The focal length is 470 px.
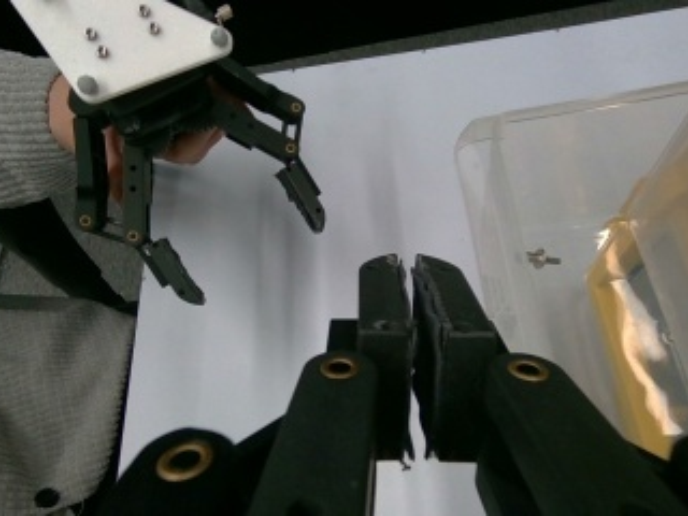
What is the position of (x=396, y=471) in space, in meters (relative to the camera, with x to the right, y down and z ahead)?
(0.033, 0.133, 0.289)

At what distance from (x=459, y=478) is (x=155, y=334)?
0.773ft

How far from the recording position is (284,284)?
358mm

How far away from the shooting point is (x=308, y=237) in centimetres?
37.3

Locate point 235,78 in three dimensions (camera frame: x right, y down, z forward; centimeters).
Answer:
(-5.5, -9.2, 24.1)

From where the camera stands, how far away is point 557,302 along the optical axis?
31.6 cm

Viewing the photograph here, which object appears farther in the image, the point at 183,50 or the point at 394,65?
the point at 394,65

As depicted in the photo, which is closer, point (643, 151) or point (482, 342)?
point (482, 342)

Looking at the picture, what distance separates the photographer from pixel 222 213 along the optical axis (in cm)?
39.5

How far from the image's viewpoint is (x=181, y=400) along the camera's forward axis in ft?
1.078

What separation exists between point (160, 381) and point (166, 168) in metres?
0.193

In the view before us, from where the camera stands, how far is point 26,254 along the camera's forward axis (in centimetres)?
49.4

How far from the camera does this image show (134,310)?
50.2 cm

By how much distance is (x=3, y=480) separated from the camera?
33.8 centimetres

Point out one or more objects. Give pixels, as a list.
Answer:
- small screw (542, 259)

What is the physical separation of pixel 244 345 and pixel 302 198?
13.8 centimetres

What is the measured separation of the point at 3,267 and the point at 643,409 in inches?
46.59
